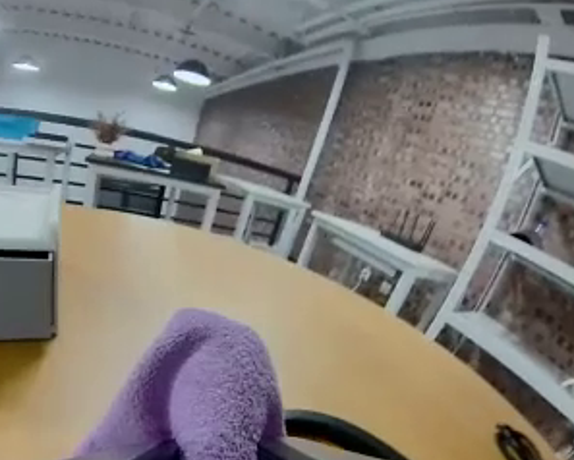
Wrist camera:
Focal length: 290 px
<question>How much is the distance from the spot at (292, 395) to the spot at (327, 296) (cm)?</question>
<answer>Roughly 25.1 cm in a straight line.</answer>
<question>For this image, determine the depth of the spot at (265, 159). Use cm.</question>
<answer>Roughly 407.4 cm.</answer>
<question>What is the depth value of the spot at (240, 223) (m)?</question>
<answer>Around 2.111 m.</answer>
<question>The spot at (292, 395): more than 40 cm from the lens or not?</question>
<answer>No</answer>
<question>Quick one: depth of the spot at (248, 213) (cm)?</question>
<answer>That's 210.3 cm.</answer>
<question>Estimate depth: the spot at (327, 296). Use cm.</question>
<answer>The depth is 44.3 cm.</answer>
